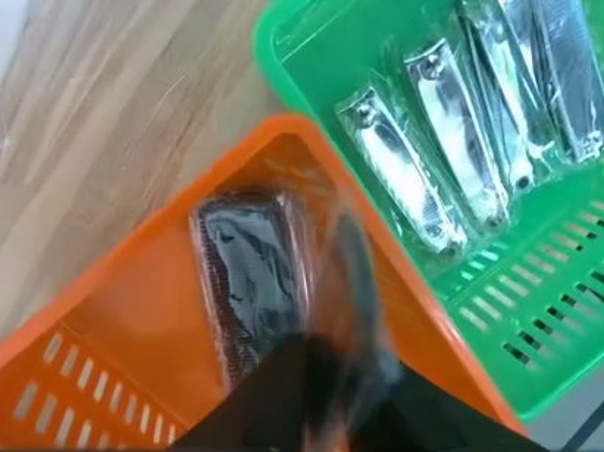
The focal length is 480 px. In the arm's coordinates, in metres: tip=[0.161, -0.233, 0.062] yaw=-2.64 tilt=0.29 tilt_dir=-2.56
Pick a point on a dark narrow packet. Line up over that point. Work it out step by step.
Dark narrow packet: pixel (250, 282)
Spot straight below the gripper: (275, 284)
Offset right in the picture ≈ -0.008 m
Offset up in the picture ≈ 0.001 m
Picture right, in the arm's axes = (cos(yaw), sin(yaw)) = (cos(-2.64), sin(-2.64)) = (-0.877, -0.481)
Picture up, in the arm's axes = (-sin(yaw), cos(yaw)) = (0.481, -0.877)
Move = offset right * picture right + offset up * picture up = -0.008 * (-0.877, -0.481) + 0.001 * (0.481, -0.877) = (0.007, 0.003) m
Goal = tip + move = (0.161, -0.233) + (0.007, 0.003) = (0.168, -0.230) m
Distance to move = sqrt(0.007^2 + 0.003^2) = 0.008 m
Lined up already (within 0.02 m)? 0.008 < 0.02, so yes
